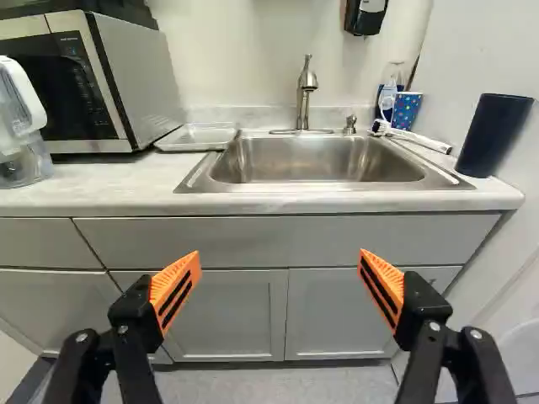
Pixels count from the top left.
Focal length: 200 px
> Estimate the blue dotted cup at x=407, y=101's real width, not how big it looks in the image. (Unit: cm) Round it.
roughly 8 cm
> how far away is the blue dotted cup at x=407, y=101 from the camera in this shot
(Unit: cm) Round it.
Its depth is about 69 cm.
